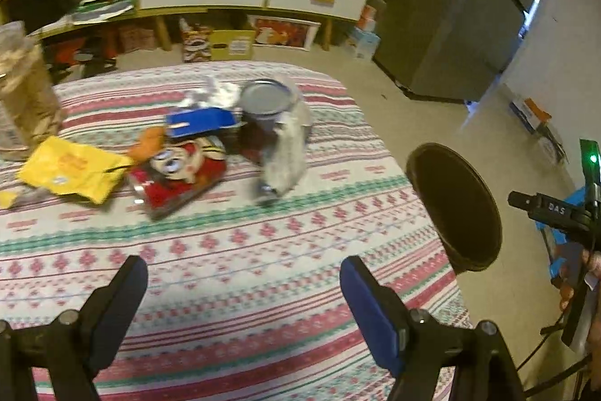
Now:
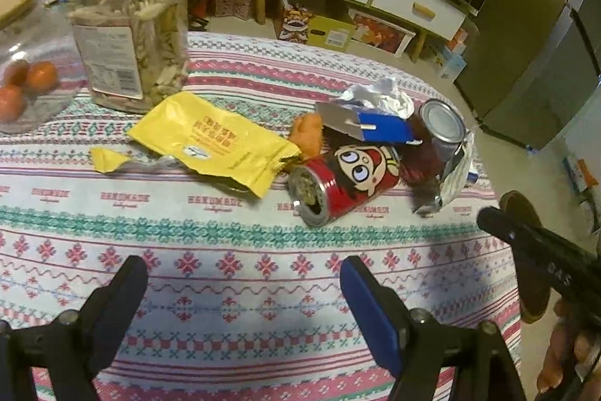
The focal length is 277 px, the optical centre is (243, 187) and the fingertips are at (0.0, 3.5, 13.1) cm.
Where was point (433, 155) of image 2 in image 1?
[261, 130]
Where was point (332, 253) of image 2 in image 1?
[174, 240]
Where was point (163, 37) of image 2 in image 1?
[32, 98]
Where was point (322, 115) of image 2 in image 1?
[164, 125]
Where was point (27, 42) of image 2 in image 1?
out of view
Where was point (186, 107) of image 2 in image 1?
[53, 147]
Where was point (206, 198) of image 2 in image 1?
[71, 213]
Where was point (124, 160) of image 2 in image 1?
[15, 197]
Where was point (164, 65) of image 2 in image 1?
[38, 119]
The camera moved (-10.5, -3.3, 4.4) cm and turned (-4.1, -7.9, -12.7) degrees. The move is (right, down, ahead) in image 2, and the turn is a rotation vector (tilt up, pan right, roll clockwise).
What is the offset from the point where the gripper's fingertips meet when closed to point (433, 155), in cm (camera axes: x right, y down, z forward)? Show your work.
Match in image 1: (261, 130)
Lens distortion: too large to triangulate
Depth by eye ≈ 20.1 cm
Right of the camera ≈ 16.9 cm
Down from the camera ≈ -2.8 cm
From the fingertips = (right, down, depth) - fingertips = (16.9, -2.8, 20.1) - (0.0, 3.5, 13.1) = (16.9, -6.3, 7.0) cm
Would the fingertips close on that exact spot? no
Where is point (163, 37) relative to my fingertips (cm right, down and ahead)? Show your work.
Match in image 1: (32, 98)
Lens distortion: too large to triangulate
Depth by eye ≈ 19.3 cm
Right of the camera ≈ -6.4 cm
Down from the camera ≈ -12.1 cm
From the fingertips = (right, down, depth) - fingertips = (-6.4, -12.1, 19.3) - (0.0, 3.5, 13.1) = (-6.4, -15.6, 6.2) cm
Would the fingertips close on that exact spot? no
